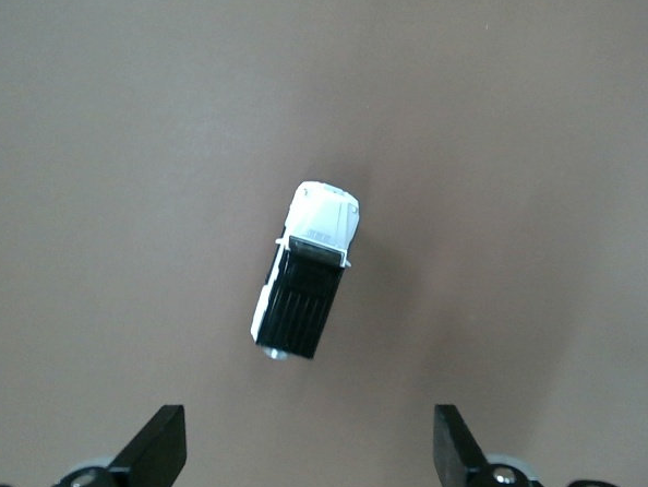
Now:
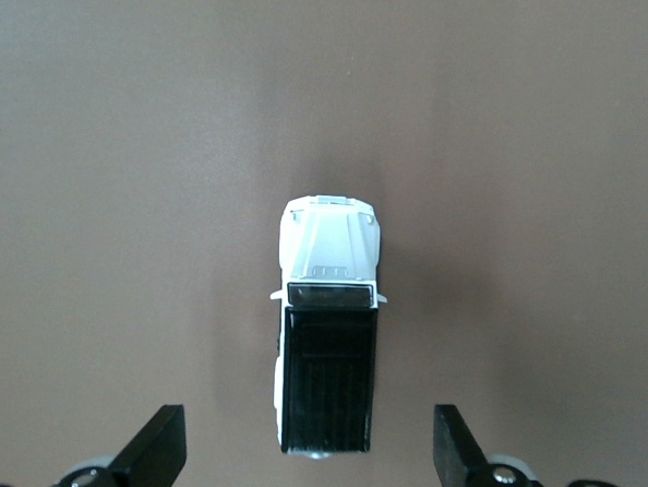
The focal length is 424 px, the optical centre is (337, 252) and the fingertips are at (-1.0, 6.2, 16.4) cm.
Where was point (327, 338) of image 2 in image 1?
[306, 277]
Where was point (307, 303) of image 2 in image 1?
[299, 251]
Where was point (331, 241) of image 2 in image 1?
[325, 216]
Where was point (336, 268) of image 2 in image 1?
[324, 235]
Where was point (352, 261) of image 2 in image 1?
[336, 234]
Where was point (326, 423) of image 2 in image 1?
[291, 332]
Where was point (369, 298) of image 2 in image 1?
[340, 260]
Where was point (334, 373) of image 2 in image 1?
[305, 302]
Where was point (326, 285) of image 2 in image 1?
[314, 244]
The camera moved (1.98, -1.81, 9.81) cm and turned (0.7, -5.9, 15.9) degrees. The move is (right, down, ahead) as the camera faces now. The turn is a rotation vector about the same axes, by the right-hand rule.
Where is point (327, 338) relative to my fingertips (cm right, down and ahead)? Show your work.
Match in image 1: (306, 277)
Lens distortion: small
Without the rotation = (306, 277) rotated by (-0.7, 5.9, -15.9) degrees = (358, 284)
Parallax in y = 284 - 338 = -54 px
Pixels from centre = 284 - 252 = 32 px
Depth = (focal length * move down - pixels from centre * move ahead) / parallax = (424 * (-1.81) - 32 * 9.81) / (-54) = (-767.44 - 313.92) / (-54) = -1081.36 / (-54) = 20.0 cm
Right of the camera = (x - centre x) * depth / focal length = (327 - 337) * 20.0 / 424 = -0.5 cm
Down from the camera = (y - centre y) * depth / focal length = (338 - 252) * 20.0 / 424 = 4.1 cm
From the fingertips = (right, down, depth) - fingertips = (-0.5, 4.1, 20.0) - (-1.0, 6.2, 16.4) = (0.5, -2.1, 3.6) cm
Would the fingertips close on that exact spot? no
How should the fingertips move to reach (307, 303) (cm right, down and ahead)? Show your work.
Match in image 1: (299, 251)
Lens distortion: small
Without the rotation = (299, 251) rotated by (-0.7, 5.9, -15.9) degrees = (344, 261)
Parallax in y = 261 - 303 = -42 px
Pixels from centre = 261 - 252 = 9 px
Depth = (focal length * move down - pixels from centre * move ahead) / parallax = (424 * (-1.81) - 9 * 9.81) / (-42) = (-767.44 - 88.29) / (-42) = -855.73 / (-42) = 20.4 cm
Right of the camera = (x - centre x) * depth / focal length = (307 - 337) * 20.4 / 424 = -1.4 cm
Down from the camera = (y - centre y) * depth / focal length = (303 - 252) * 20.4 / 424 = 2.5 cm
From the fingertips = (right, down, depth) - fingertips = (-1.4, 2.5, 20.4) - (-1.0, 6.2, 16.4) = (-0.4, -3.7, 4.0) cm
Would the fingertips close on that exact spot? no
